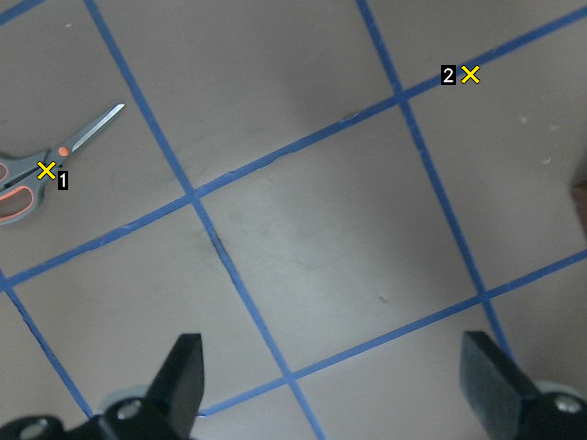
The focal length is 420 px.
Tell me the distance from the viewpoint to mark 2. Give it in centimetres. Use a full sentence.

The distance from the camera to mark 2 is 42.3 centimeters.

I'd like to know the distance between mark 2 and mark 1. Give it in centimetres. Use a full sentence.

The estimated distance from mark 1 to mark 2 is 44.7 centimeters.

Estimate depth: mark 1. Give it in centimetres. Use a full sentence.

Judging by eye, mark 1 is 44.5 centimeters from the camera.

